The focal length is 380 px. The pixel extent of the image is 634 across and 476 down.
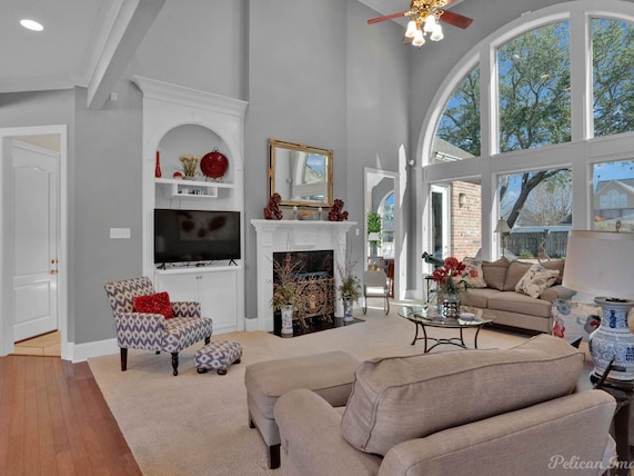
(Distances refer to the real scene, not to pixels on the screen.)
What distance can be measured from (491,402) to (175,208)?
14.6 feet

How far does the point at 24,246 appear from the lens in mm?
4635

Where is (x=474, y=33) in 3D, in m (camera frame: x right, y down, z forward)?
(2.83, -3.65, 6.74)

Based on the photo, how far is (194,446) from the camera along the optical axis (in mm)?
2296

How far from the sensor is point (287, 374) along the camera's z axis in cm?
217

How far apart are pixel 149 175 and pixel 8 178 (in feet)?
4.70

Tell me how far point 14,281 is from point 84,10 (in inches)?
135

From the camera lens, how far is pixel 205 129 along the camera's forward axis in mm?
5091

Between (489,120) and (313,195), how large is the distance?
3361 mm

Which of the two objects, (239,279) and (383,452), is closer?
(383,452)

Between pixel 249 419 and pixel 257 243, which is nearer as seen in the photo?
pixel 249 419

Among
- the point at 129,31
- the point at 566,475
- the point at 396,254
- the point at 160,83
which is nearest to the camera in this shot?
the point at 566,475

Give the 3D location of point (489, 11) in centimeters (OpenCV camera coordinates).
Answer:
(301, -395, 657)

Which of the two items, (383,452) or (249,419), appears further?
(249,419)

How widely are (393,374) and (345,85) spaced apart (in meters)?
6.20

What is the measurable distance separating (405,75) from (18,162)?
6.69 meters

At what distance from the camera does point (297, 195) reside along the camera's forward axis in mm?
5749

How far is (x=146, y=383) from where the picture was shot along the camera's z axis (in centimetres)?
329

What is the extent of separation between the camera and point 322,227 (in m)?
5.94

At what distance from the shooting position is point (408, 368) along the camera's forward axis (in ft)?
3.46

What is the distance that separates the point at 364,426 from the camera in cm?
107

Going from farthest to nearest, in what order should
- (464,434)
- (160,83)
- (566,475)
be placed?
(160,83)
(566,475)
(464,434)

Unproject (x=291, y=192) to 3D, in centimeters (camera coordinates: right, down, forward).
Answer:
(-39, -68, 568)
